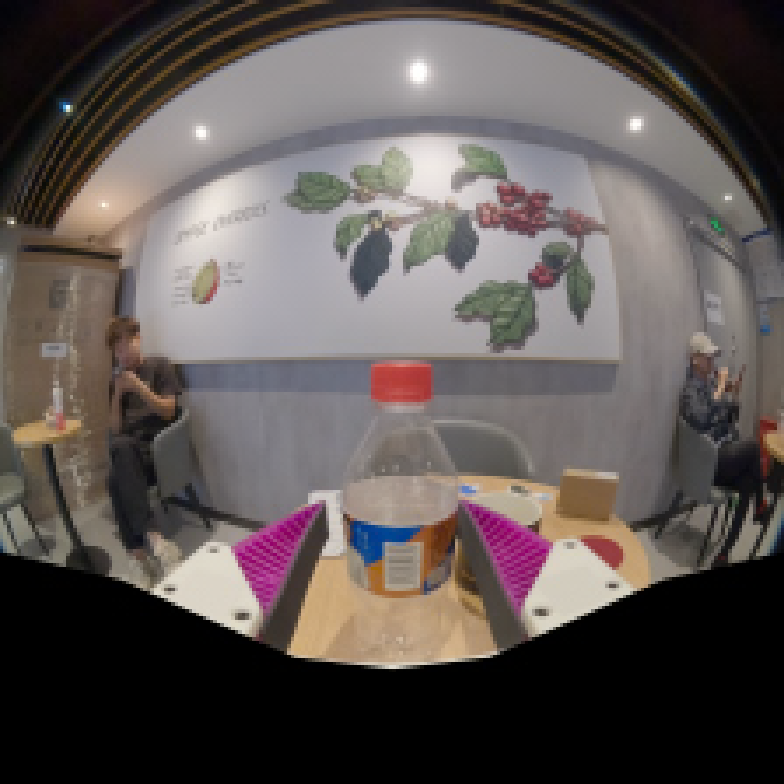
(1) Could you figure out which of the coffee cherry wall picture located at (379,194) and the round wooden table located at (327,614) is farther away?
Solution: the coffee cherry wall picture
